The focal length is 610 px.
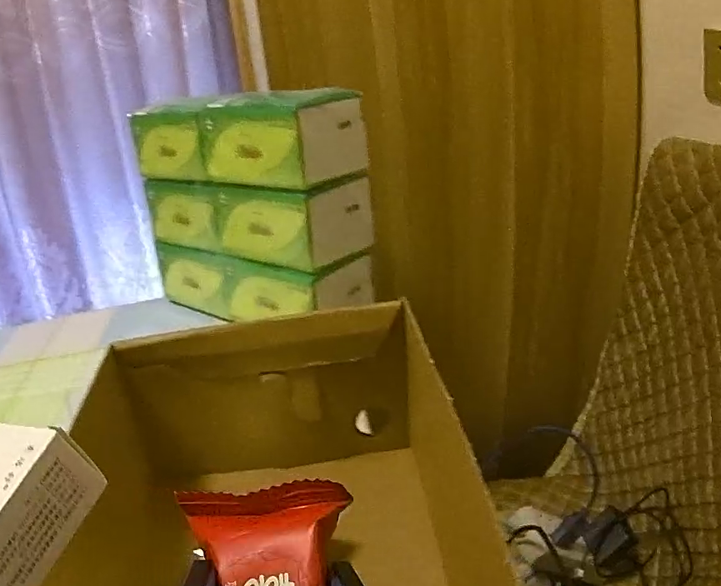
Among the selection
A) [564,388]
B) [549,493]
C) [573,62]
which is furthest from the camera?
[564,388]

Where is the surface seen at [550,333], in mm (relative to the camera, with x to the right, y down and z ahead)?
(286, 51, 915)

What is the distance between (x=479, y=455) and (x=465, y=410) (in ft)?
0.330

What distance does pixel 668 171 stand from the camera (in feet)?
2.219

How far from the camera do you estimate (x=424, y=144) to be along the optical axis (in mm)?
762

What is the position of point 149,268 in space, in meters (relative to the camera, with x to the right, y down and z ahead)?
(-0.555, -0.076, 1.609)

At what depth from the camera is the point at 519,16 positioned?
0.717m

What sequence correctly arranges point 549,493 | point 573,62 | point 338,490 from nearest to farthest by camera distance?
1. point 338,490
2. point 573,62
3. point 549,493

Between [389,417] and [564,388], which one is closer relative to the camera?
[389,417]

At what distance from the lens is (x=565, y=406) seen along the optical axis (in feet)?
3.219

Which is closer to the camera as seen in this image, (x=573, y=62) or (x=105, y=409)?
(x=105, y=409)

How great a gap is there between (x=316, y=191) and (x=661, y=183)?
0.423m

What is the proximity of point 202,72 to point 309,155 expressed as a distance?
3.374 ft

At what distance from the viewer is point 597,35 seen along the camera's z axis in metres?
0.740

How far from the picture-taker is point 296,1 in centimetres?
66.4

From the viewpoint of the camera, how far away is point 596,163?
815 mm

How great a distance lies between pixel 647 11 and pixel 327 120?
0.508m

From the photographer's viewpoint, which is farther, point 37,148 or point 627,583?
point 37,148

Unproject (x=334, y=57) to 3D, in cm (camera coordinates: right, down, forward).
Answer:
(-2.2, -27.8, 69.9)

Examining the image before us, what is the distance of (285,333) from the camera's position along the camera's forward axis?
1.375 feet

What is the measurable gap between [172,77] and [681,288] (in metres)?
1.217

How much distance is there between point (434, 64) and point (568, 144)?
213mm

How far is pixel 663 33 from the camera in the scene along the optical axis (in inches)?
27.53
